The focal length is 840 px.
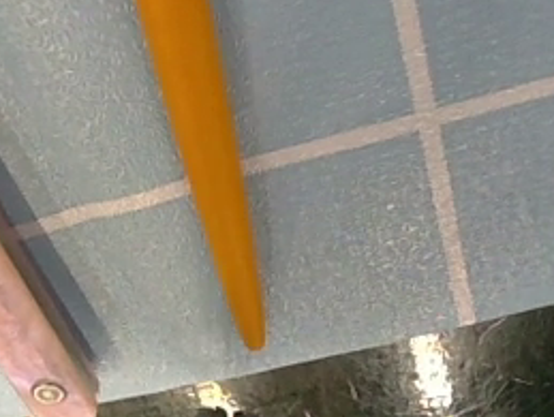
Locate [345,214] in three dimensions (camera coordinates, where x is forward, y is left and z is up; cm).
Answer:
(13.2, -1.1, -0.1)

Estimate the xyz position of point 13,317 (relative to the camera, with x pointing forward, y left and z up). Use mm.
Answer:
(129, 41, -17)

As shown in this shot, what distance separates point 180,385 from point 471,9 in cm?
8.7

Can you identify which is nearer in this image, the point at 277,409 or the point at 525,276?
the point at 525,276

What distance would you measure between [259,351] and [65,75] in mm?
64

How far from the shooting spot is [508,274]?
14.3 centimetres

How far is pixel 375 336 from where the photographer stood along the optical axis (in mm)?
151

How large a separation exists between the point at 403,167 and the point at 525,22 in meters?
0.03

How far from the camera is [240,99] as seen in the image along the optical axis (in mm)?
118

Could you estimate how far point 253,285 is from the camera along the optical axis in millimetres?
133

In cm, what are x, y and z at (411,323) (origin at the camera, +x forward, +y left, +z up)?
(14.9, -2.4, -2.1)

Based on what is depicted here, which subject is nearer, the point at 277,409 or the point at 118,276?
the point at 118,276

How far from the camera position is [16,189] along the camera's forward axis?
0.411 ft

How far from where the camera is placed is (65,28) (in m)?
0.11

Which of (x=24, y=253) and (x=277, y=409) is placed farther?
(x=277, y=409)

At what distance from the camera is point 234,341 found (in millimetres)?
150

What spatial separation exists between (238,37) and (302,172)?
24 mm

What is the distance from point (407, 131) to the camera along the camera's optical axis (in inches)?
4.82

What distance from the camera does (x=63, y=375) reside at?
138mm
